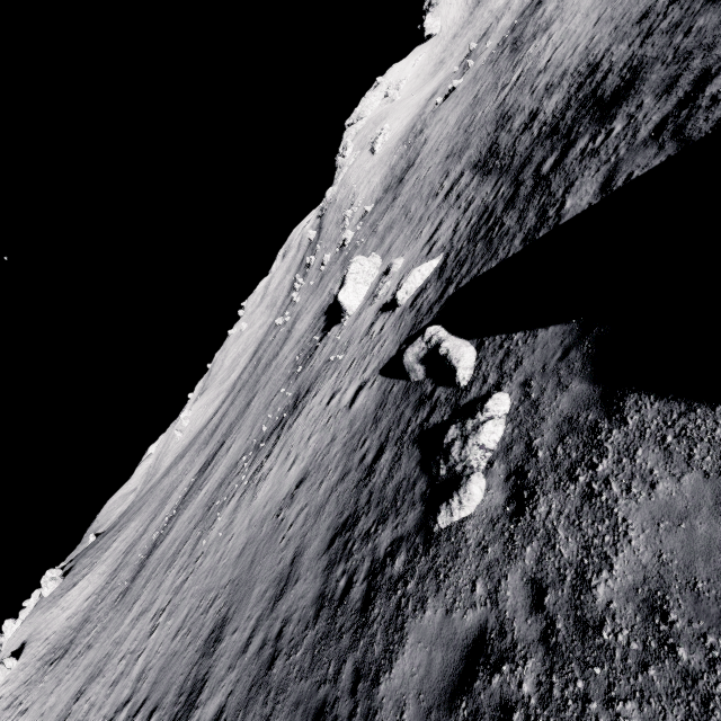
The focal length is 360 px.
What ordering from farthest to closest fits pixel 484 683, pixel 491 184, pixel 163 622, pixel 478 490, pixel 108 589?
1. pixel 108 589
2. pixel 163 622
3. pixel 491 184
4. pixel 478 490
5. pixel 484 683

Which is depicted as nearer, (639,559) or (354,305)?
(639,559)

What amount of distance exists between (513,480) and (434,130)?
59562 millimetres

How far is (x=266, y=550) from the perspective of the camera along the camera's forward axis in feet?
47.1

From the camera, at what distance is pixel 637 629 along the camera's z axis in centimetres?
375

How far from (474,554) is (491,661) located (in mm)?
1427

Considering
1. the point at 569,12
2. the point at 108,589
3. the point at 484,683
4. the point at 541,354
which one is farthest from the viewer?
the point at 108,589

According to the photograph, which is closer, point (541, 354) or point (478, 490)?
point (478, 490)

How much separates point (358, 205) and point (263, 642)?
77362 mm

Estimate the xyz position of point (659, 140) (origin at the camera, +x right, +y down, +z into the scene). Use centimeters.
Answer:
(685, -505, 826)

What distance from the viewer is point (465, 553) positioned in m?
6.14

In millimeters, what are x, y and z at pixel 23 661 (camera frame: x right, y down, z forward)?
(-43082, 38479, 46031)

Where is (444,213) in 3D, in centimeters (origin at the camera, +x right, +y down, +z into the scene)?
(530, -928, 2277)

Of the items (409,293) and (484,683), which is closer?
(484,683)

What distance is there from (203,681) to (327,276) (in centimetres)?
5363

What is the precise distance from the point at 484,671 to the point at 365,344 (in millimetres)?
16079

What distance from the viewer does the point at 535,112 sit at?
19141mm

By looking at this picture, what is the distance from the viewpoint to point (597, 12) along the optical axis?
20.5 metres

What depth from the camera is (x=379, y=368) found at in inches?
635

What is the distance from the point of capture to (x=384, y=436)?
38.2 feet

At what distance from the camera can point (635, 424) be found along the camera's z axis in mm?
4914

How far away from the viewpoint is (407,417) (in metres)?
11.0

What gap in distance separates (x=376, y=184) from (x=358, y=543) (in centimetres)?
7624
